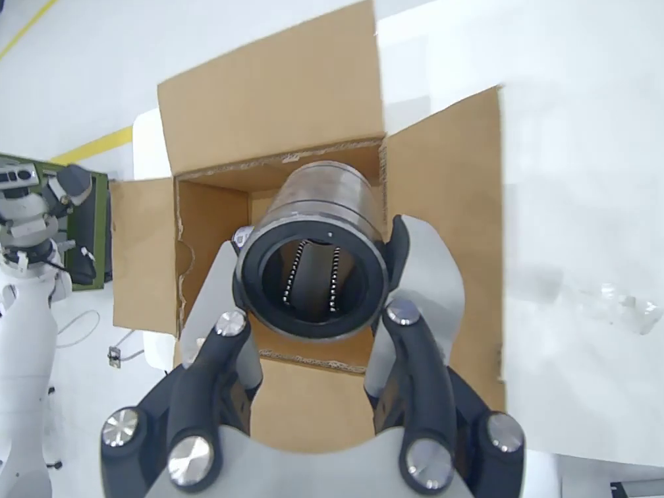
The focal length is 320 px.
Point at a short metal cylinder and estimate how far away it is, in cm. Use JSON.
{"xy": [311, 268], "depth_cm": 12.2}
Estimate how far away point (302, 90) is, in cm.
31.5
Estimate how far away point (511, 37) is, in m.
0.370
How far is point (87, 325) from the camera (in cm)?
191.1
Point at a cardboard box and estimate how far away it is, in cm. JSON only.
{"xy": [297, 97], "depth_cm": 31.9}
